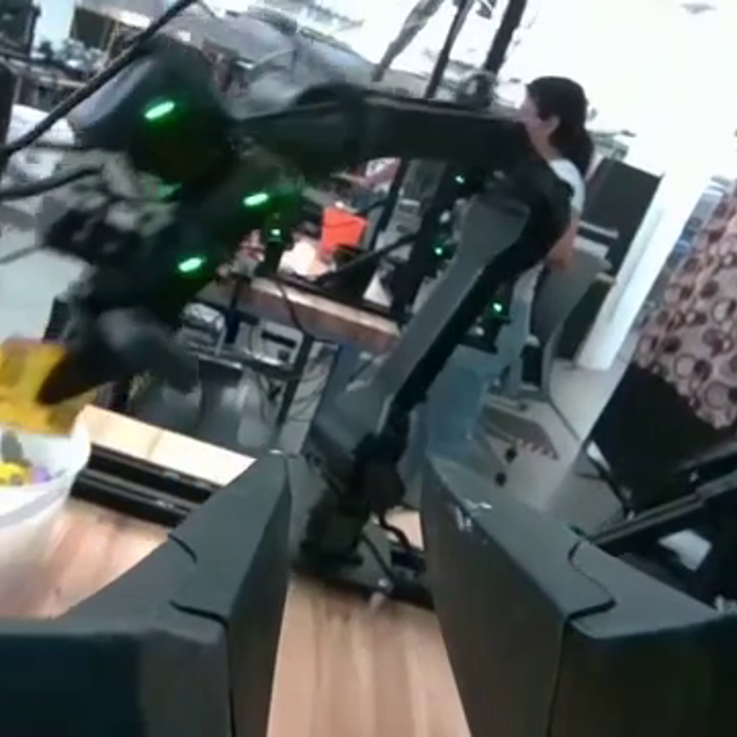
[request] Does the yellow packet @ column 21, row 361 lie on the left-hand or right-hand side of the gripper? Return JSON.
[reply] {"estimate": "left"}
